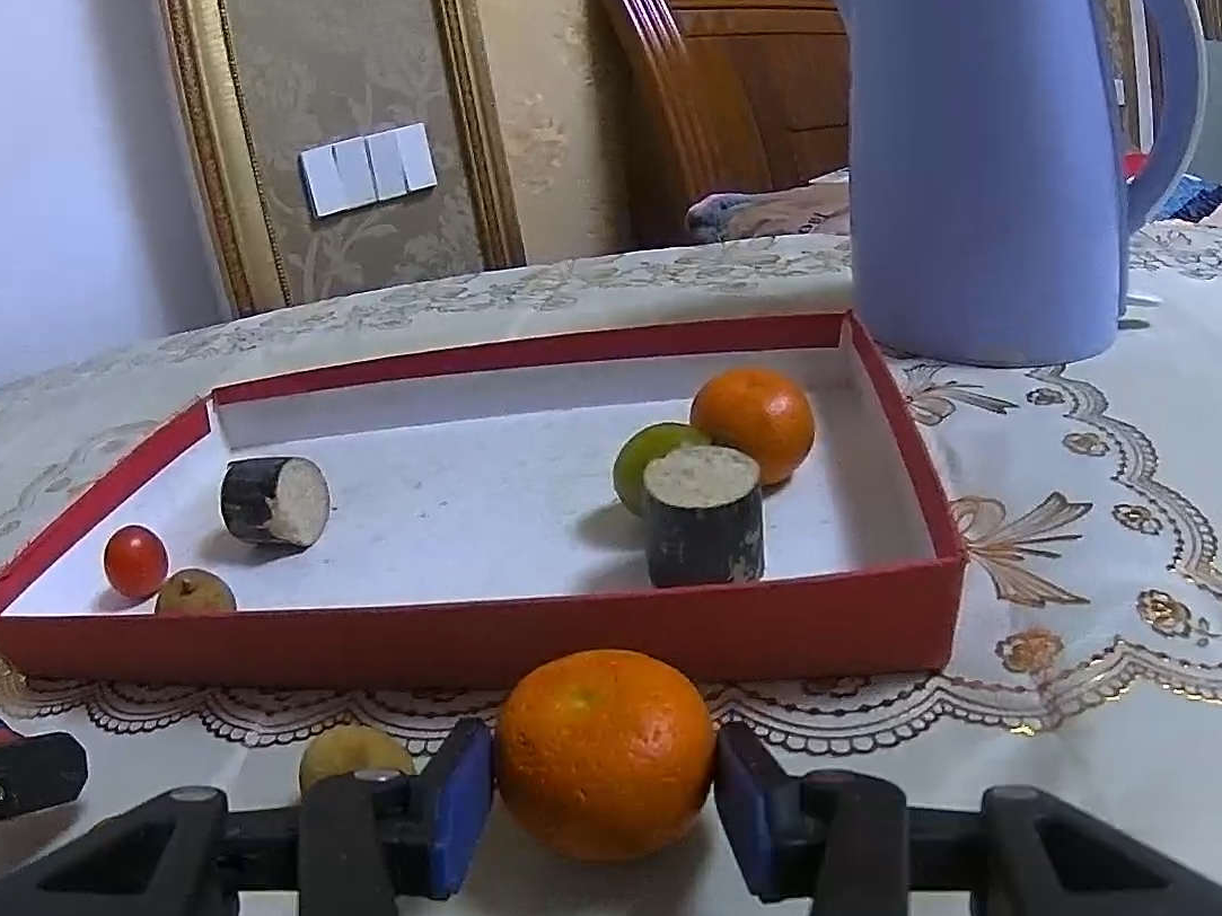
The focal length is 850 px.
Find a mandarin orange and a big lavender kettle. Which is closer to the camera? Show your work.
Mandarin orange: pixel (604, 752), depth ≈ 12.9 cm
Big lavender kettle: pixel (987, 135), depth ≈ 32.8 cm
Comparison: 12.9 < 32.8
Closer to the camera: mandarin orange
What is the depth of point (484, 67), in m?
1.028
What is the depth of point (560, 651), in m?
0.210
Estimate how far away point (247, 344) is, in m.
0.632
